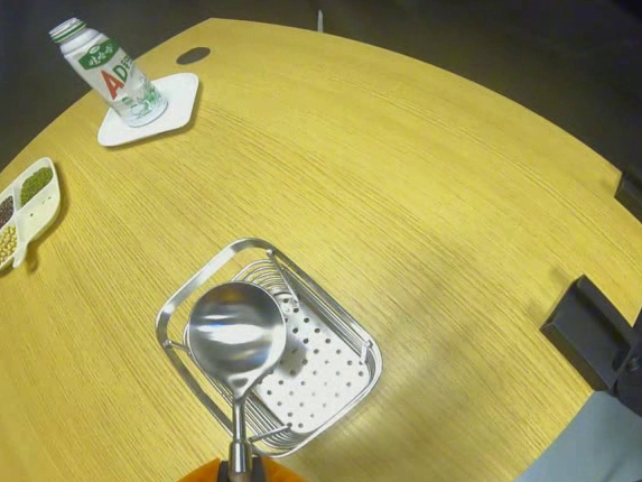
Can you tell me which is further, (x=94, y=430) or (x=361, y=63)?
(x=361, y=63)

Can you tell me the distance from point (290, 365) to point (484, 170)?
25.0 cm

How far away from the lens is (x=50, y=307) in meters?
0.295

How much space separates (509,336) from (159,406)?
10.37 inches

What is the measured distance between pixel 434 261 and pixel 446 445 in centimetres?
14.5

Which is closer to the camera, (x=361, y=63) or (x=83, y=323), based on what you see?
(x=83, y=323)

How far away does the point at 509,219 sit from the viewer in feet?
0.900

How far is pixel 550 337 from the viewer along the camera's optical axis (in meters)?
0.215

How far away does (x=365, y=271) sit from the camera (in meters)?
0.266

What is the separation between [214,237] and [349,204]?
0.117m

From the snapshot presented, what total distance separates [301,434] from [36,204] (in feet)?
1.450

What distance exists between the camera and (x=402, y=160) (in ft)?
1.052

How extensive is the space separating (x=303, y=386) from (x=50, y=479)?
0.268 metres

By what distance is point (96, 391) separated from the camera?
240 millimetres

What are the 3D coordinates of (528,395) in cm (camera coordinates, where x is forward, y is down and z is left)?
(20.0, 10.4, -14.7)

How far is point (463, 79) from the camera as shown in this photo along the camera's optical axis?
390 millimetres

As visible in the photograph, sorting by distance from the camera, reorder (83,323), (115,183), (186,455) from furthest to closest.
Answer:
(115,183), (83,323), (186,455)

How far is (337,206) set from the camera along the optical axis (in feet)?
0.990

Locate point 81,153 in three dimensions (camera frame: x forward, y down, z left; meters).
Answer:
(0.432, -0.165, 0.323)

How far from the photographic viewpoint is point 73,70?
19.91 inches

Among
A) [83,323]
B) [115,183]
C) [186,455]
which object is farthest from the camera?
[115,183]

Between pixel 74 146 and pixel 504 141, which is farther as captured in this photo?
pixel 74 146

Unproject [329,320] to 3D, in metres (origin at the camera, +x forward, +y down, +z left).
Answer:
(0.235, 0.058, -0.007)
